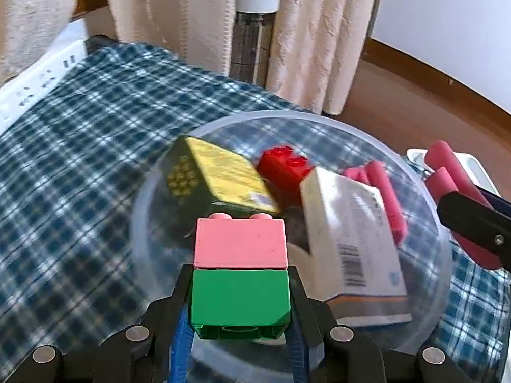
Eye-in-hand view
Question: If the right half of the photo were blacked out, could you still see the part of the white carton @ (356,242)?
Answer: No

Question: Someone says the pink brick @ (240,248) is farther from the camera than the red brick @ (283,166). Are they right?
Answer: No

